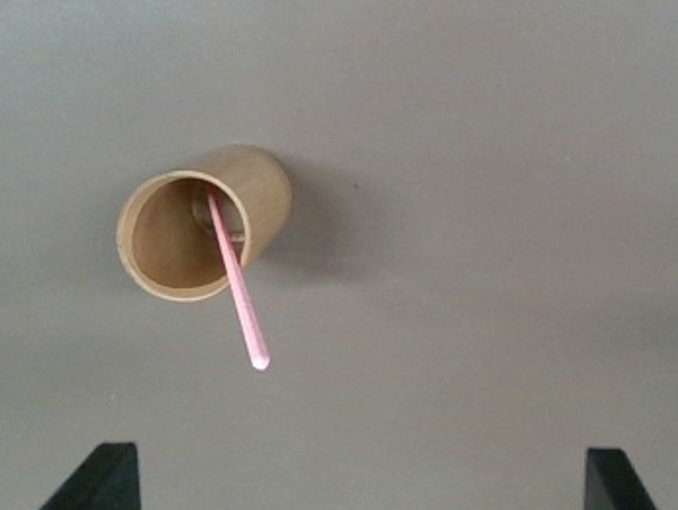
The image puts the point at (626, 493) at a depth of 5.0 inches.
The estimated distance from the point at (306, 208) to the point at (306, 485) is 9.0 inches.
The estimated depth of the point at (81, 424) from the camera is 25.5 inches.
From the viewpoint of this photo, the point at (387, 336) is 23.4 inches away.
